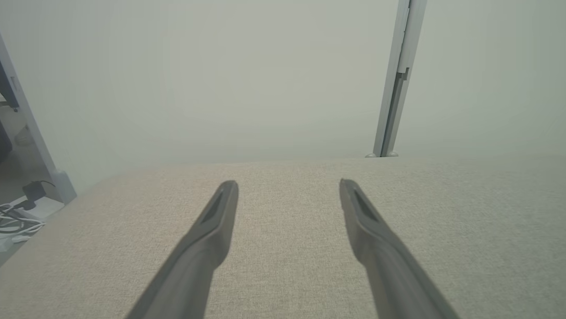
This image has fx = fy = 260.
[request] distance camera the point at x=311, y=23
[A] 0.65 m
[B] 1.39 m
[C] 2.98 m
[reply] A
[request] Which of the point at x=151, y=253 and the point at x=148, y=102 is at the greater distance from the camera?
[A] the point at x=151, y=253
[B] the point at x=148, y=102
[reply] B
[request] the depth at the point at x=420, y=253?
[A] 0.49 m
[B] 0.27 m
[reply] B
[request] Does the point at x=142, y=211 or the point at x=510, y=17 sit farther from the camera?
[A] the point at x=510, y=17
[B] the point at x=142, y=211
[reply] A
